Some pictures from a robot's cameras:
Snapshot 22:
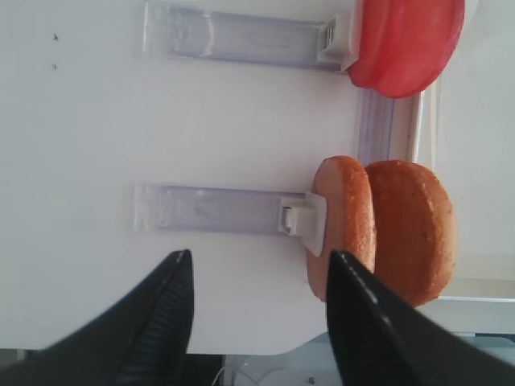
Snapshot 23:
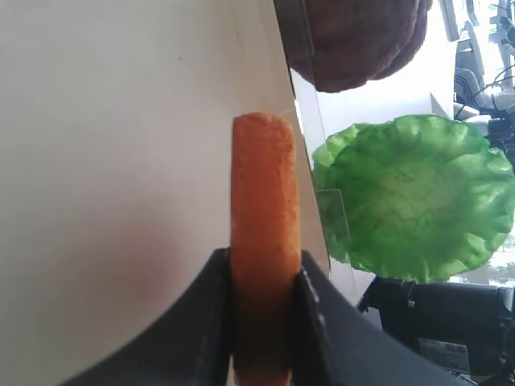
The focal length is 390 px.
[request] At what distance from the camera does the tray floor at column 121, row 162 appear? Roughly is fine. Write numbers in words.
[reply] Six inches
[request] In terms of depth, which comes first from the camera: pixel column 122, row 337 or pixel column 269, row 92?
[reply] Pixel column 122, row 337
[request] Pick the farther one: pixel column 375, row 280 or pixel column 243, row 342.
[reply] Pixel column 375, row 280
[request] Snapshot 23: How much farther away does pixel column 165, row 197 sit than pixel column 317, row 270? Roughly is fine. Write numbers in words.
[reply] Three inches
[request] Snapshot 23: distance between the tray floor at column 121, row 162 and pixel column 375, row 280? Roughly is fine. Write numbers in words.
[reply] Fourteen inches
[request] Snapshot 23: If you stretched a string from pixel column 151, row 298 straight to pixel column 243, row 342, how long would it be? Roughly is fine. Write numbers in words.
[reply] Three inches
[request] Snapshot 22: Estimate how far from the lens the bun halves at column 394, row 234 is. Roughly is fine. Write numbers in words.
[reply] Ten inches
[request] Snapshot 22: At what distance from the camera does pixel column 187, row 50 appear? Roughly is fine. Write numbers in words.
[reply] Eleven inches
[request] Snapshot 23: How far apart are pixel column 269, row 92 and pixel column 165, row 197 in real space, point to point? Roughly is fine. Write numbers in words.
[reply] Four inches
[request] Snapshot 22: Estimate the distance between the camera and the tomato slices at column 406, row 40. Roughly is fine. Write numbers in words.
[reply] Nine inches
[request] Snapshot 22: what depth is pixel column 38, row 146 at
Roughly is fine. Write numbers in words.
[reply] Eleven inches
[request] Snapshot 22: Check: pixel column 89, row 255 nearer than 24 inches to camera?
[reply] Yep
